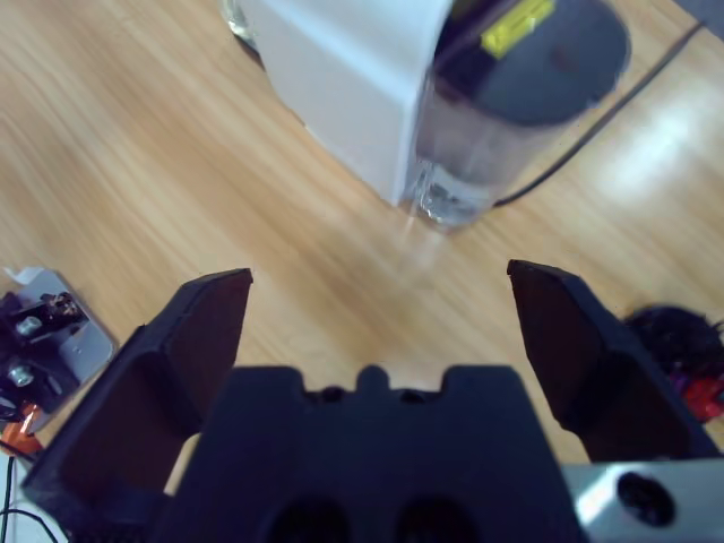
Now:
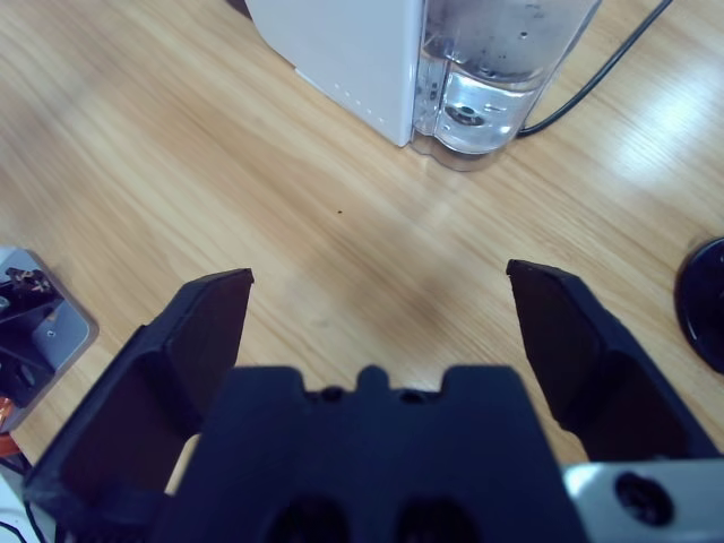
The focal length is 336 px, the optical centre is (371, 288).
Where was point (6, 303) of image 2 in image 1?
[38, 324]
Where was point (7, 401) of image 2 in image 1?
[35, 407]
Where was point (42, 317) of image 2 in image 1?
[69, 335]
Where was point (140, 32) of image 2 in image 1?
[163, 71]
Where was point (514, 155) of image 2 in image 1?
[488, 221]
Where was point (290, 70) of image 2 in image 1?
[300, 126]
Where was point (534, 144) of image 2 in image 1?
[506, 213]
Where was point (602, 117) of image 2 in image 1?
[566, 193]
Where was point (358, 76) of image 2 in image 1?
[359, 151]
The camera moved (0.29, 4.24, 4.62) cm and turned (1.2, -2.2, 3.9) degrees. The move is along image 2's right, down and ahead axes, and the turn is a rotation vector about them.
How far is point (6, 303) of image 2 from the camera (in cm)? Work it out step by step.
Same point in image 1: (38, 324)
Lens distortion: too large to triangulate
Depth by eye ≈ 23.5 cm
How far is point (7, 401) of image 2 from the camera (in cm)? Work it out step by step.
Same point in image 1: (35, 407)
Lens distortion: too large to triangulate
Depth by eye ≈ 23.7 cm
